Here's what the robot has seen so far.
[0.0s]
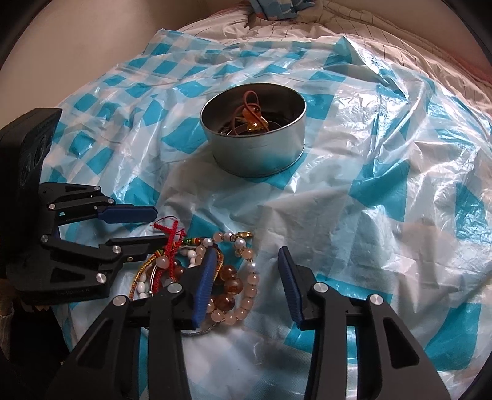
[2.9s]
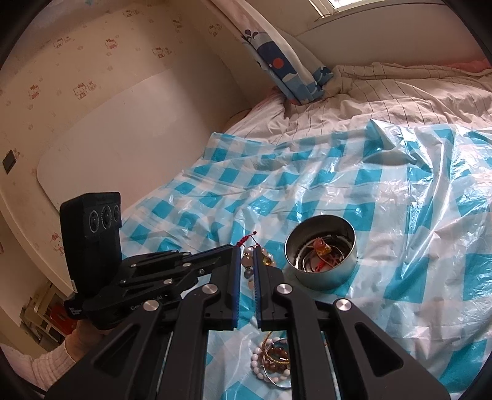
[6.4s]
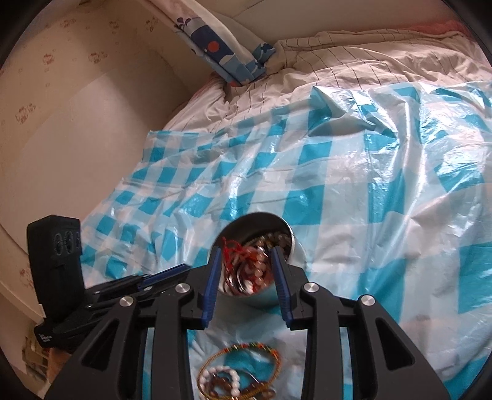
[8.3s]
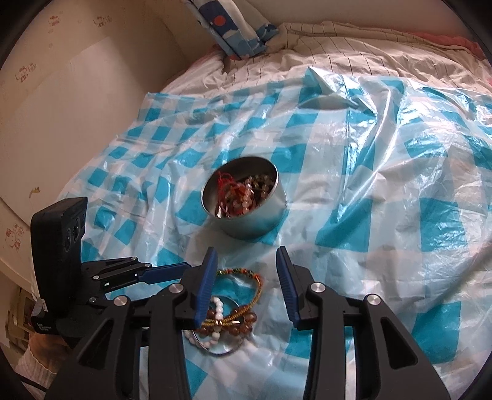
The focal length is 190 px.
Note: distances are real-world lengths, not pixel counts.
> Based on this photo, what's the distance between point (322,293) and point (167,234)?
around 26.4 cm
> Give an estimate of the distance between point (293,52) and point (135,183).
around 81.8 cm
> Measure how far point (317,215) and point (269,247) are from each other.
around 6.2 cm
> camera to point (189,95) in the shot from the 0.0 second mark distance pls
around 28.1 cm
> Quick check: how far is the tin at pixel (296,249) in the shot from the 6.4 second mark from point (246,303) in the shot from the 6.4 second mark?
around 7.8 cm
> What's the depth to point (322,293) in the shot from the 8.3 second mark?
around 7.2 cm
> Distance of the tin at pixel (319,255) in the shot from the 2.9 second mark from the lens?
around 24.7 cm
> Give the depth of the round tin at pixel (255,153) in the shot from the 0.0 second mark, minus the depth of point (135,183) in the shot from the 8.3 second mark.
-27.8 cm
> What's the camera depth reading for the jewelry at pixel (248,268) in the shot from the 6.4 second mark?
around 19.0 cm
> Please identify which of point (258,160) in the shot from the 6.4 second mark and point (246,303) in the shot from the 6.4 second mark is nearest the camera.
point (246,303) in the shot from the 6.4 second mark
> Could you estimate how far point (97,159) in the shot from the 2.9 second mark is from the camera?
around 65.2 cm
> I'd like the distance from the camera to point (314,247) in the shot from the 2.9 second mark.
around 24.3 cm
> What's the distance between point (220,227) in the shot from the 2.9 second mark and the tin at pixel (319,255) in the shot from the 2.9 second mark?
around 25.6 cm
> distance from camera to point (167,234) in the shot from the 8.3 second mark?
around 28.1 cm
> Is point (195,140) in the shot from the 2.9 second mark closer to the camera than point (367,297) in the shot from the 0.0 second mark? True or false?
false
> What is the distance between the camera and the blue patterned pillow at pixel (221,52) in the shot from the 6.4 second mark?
around 61.6 cm
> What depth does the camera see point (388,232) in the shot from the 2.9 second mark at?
around 21.4 cm
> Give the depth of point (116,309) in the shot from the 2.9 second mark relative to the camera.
around 8.9 cm
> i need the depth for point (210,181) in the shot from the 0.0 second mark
around 17.4 cm
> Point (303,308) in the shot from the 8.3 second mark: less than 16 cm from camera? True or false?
true
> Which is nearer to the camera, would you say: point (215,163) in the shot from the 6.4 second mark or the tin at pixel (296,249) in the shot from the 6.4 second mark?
the tin at pixel (296,249) in the shot from the 6.4 second mark
